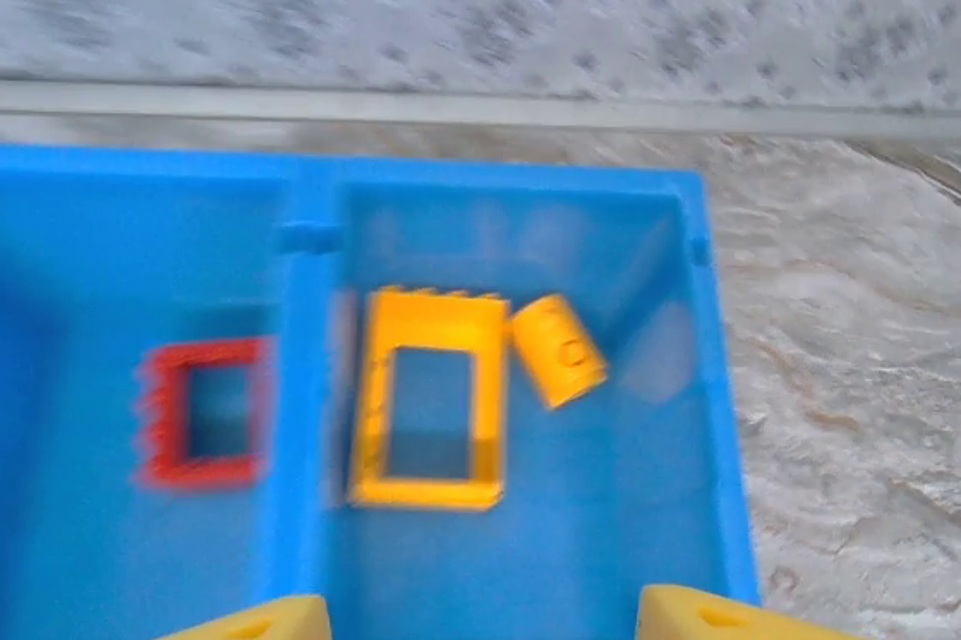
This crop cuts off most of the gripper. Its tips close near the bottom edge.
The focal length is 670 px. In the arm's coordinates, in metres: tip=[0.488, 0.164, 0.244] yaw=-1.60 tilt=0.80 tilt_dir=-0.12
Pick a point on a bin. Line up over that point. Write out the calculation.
Bin: at (294, 385)
Going straight down, the gripper lands at: (439, 617)
Gap right in the image ≈ -0.052 m
Gap up in the image ≈ 0.075 m
Image right, in the arm's axes = (cos(yaw), sin(yaw)) = (cos(-1.60), sin(-1.60)) = (-0.029, -1.000)
Image up, in the arm's axes = (-sin(yaw), cos(yaw)) = (1.000, -0.029)
Move = gap right × image right + gap up × image up = -0.052 × (-0.029, -1.000) + 0.075 × (1.000, -0.029) = (0.077, 0.050) m
New position = tip + move = (0.488, 0.164) + (0.077, 0.050) = (0.565, 0.214) m
Distance to move = √(0.077² + 0.050²) = 0.092 m
Already lined up (within 0.02 m)? 0.092 ≥ 0.02, so no
